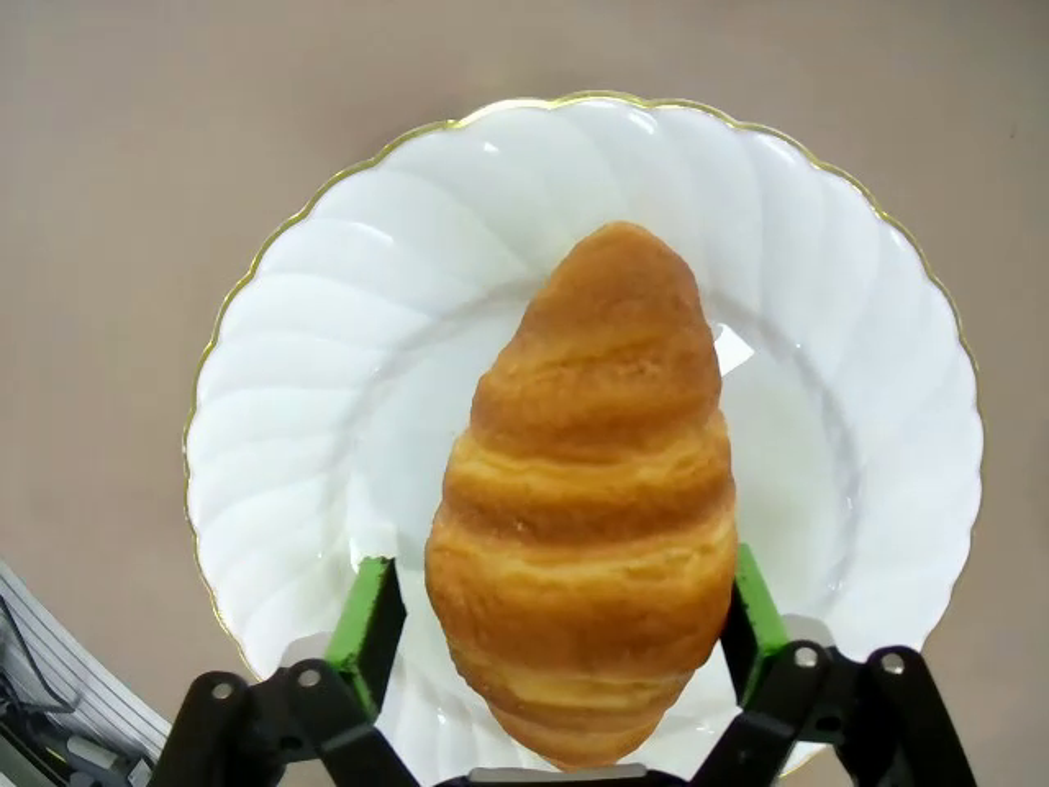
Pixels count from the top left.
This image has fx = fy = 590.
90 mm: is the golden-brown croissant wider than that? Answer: no
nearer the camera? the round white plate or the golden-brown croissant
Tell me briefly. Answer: That would be the golden-brown croissant.
